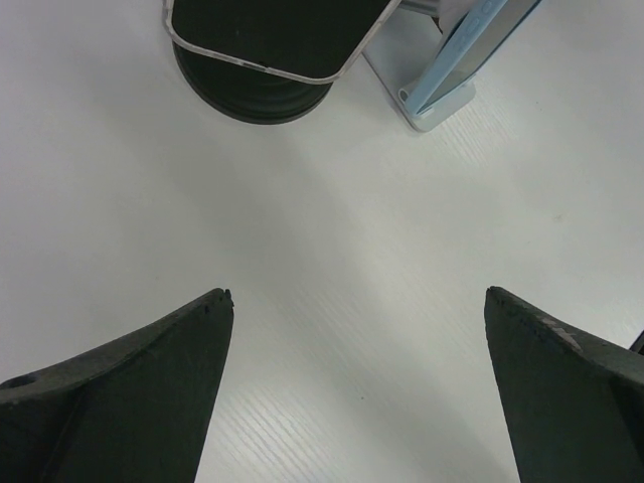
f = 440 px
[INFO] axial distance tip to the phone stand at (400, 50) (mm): 249
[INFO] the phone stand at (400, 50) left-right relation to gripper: right
